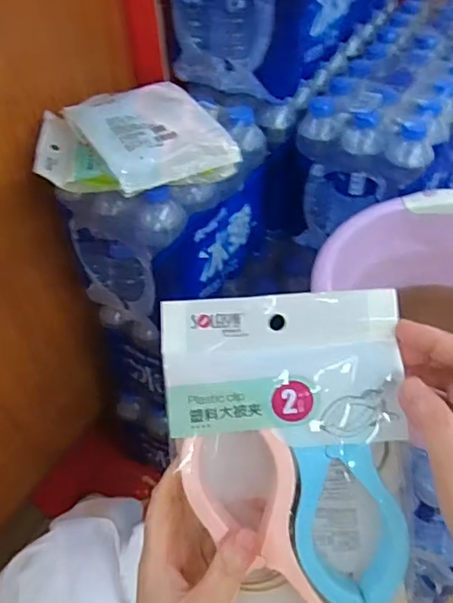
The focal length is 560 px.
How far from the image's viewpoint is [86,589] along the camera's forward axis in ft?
1.74

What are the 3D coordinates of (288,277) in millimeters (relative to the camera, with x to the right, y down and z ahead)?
(97, -37, 881)

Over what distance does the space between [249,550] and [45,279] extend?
58.6 cm

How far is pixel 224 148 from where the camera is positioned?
58.3 cm

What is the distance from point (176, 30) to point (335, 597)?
67.2 cm

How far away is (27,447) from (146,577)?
26.32 inches

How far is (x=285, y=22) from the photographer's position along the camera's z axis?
0.68m

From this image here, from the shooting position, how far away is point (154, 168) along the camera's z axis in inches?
22.62

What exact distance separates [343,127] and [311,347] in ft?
1.61

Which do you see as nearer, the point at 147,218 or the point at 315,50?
the point at 147,218

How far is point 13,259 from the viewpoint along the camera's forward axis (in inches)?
28.88

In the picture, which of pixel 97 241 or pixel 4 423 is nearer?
pixel 97 241

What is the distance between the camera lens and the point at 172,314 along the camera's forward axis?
0.32 m

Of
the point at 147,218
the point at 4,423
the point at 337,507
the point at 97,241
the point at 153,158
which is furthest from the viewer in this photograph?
the point at 4,423

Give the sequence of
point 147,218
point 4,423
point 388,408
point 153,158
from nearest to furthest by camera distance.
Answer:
point 388,408 → point 153,158 → point 147,218 → point 4,423

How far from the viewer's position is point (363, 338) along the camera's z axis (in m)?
0.31

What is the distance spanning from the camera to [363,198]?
803mm

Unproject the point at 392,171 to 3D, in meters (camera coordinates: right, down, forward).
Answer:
(0.218, -0.171, 0.738)

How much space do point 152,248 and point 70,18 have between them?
287 mm

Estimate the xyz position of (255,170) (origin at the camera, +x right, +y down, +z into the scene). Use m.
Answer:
(0.040, -0.179, 0.761)

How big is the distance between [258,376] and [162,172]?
1.071 ft

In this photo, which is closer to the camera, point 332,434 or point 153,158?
point 332,434

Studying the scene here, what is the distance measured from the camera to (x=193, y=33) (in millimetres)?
719
